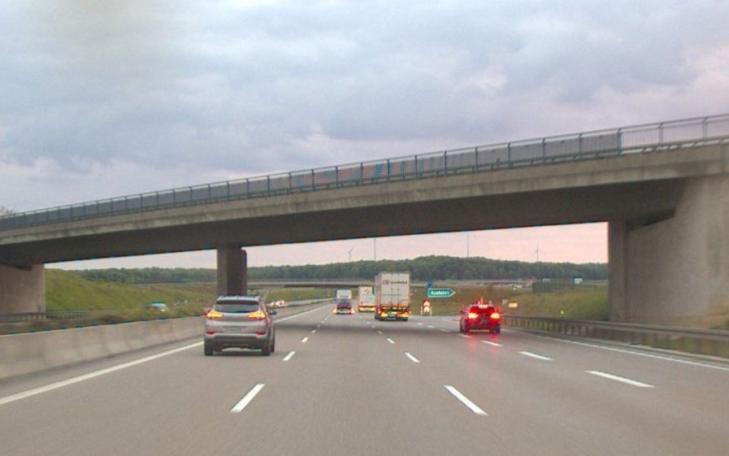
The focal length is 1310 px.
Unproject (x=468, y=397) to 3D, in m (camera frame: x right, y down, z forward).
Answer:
(1.64, 2.55, 20.57)

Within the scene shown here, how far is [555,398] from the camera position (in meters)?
20.4

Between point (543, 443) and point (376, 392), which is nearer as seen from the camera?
point (543, 443)

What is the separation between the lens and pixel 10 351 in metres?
25.5

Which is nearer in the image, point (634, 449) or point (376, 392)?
point (634, 449)

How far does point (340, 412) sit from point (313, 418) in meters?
0.78

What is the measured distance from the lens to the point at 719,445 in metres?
13.9

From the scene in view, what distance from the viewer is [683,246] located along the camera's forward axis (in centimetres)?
5564

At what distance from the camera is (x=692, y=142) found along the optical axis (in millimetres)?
55914

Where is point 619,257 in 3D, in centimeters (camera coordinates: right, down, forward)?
(1340, 145, 6875)

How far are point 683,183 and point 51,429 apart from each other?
44.0m

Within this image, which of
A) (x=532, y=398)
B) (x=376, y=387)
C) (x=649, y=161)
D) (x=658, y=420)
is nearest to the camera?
(x=658, y=420)

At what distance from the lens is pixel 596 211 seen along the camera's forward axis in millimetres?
61999

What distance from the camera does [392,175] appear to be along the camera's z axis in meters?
66.7

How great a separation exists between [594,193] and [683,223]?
230 inches

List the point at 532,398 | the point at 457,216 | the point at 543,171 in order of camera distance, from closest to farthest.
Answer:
the point at 532,398
the point at 543,171
the point at 457,216

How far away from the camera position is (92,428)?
15274 millimetres

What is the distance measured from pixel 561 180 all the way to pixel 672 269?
6187 millimetres

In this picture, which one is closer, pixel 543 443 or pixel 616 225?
pixel 543 443

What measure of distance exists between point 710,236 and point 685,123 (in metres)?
4.45

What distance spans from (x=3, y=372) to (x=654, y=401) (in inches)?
466

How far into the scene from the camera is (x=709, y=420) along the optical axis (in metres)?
16.9

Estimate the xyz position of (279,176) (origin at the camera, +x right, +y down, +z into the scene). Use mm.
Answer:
(-4819, -2724, 74361)
